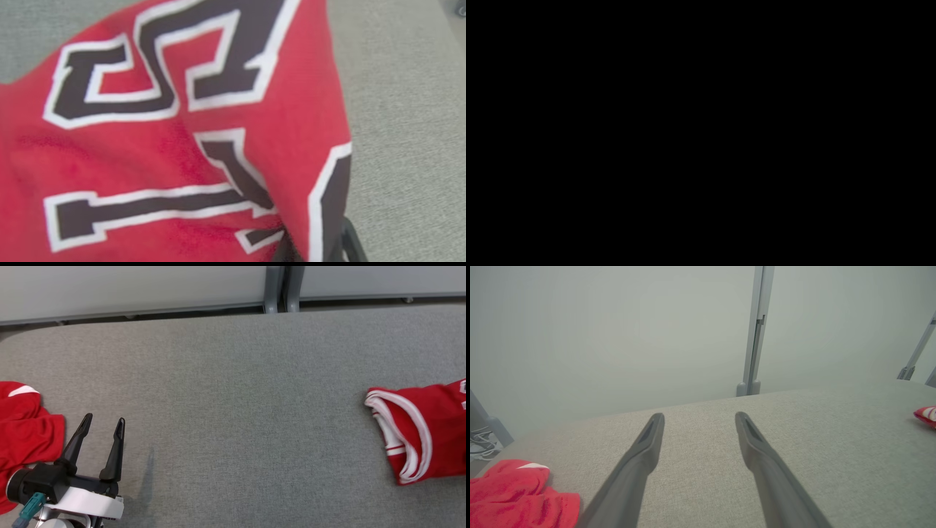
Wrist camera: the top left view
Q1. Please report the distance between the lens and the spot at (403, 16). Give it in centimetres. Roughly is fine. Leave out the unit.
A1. 22

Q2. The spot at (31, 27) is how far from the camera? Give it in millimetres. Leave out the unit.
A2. 176

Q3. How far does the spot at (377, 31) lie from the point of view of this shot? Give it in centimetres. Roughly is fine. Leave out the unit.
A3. 21

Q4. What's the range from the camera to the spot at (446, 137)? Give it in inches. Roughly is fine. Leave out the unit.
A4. 7

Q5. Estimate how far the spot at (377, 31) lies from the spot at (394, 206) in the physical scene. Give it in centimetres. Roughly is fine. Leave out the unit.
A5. 10

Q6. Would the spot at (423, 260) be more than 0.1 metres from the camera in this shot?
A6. yes

